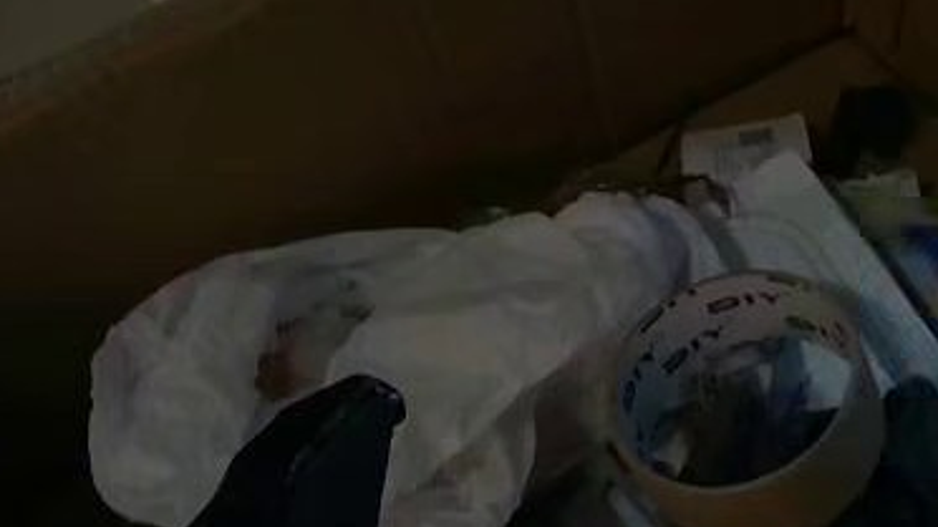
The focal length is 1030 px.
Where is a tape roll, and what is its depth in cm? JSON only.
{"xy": [727, 313], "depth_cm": 31.7}
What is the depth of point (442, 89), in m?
0.36
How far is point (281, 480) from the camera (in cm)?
8.3
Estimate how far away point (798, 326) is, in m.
0.31
